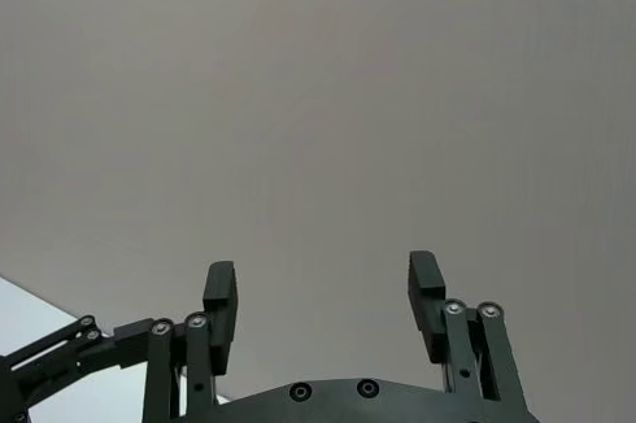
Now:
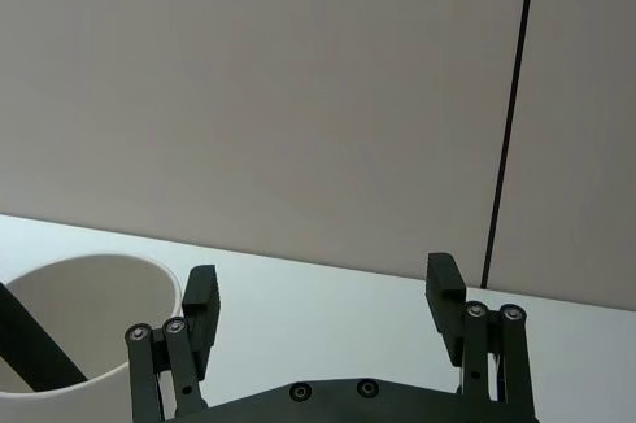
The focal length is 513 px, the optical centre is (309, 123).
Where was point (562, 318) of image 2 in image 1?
out of view
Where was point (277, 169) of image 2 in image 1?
out of view
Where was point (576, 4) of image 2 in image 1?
out of view
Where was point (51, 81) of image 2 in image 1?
[281, 267]
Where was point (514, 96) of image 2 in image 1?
out of view
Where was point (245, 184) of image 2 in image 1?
out of view
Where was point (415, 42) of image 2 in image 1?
out of view
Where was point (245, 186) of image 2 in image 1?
out of view
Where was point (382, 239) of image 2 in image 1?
out of view
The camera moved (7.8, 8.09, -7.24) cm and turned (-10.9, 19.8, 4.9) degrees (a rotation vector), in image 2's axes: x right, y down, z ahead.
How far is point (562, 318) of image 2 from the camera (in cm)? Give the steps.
Same point in image 1: out of view, so can't triangulate
Estimated depth ≈ 37.2 cm
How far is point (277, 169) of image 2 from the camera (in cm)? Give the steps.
Same point in image 1: out of view, so can't triangulate
Estimated depth ≈ 41.6 cm
